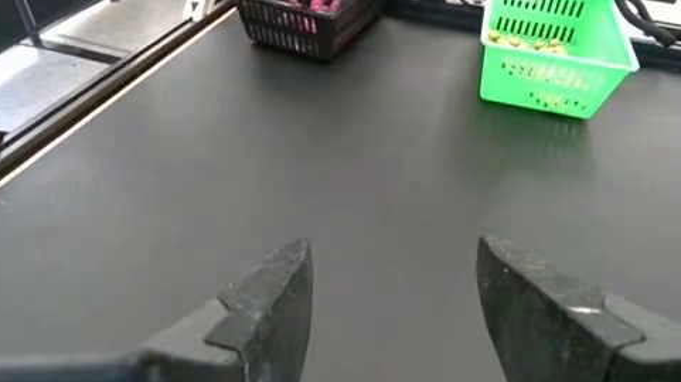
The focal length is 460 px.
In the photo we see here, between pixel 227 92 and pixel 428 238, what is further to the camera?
pixel 227 92

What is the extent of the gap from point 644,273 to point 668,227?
5.1 centimetres

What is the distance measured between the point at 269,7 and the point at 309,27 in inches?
1.51

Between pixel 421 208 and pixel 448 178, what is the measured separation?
0.037 metres

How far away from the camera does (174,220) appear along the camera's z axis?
10.93 inches

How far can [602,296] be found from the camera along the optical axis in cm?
7.3

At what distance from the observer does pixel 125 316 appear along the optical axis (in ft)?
0.758

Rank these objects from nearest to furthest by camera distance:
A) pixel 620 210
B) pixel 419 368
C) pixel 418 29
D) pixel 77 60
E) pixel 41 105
pixel 419 368, pixel 620 210, pixel 418 29, pixel 41 105, pixel 77 60

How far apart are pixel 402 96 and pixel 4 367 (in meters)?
0.371

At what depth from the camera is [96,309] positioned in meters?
0.233

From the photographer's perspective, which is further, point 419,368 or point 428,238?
point 428,238

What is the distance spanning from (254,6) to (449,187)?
233mm

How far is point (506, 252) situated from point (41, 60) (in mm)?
2259

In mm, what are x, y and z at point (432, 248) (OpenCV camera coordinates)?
(54, 33, 268)

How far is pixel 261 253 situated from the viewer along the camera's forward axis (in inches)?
10.30

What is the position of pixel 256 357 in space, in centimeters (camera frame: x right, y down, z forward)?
(-1.2, 2.3, 6.5)

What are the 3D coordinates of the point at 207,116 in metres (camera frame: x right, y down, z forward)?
(-0.102, -0.057, 0.355)

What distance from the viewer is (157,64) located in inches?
16.22

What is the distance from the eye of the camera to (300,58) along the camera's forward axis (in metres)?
0.426

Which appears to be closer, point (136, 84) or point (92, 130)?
point (92, 130)

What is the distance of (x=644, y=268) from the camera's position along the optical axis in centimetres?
26.1

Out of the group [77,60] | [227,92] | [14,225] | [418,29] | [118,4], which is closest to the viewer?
[14,225]

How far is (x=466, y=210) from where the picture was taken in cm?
29.2
